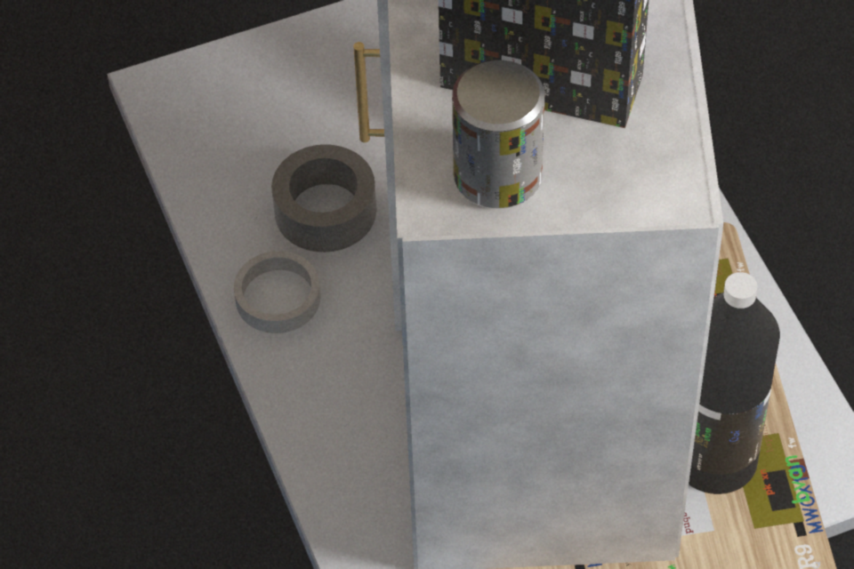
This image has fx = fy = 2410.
Prompt: 0.1 ft wide hole, the can seen at [497, 133] pass or not
Format: JSON
Response: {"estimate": false}

Prompt: please estimate depth for the can seen at [497, 133]
(in feet) No need to be exact. Format: JSON
Response: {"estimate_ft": 6}

Prompt: the roll of tape seen at [322, 172] broader than 0.88 ft
Format: JSON
Response: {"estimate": false}

Prompt: Which is the more faraway one, the roll of tape seen at [322, 172] or the bottle seen at [734, 388]? Format: JSON
Response: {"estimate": "roll of tape"}

